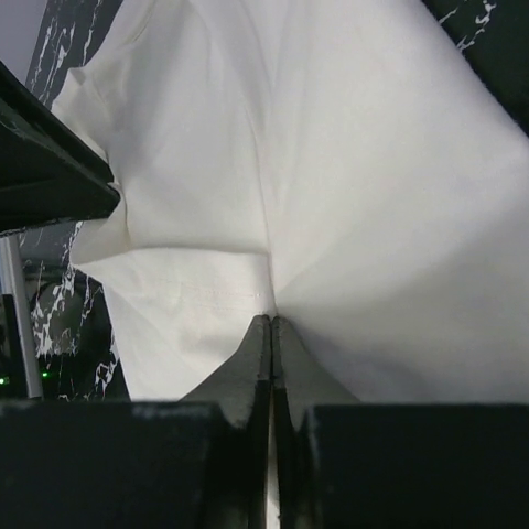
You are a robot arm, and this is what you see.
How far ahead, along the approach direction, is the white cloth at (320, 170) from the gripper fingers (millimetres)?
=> 31
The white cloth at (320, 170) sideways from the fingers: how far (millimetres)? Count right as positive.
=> 16
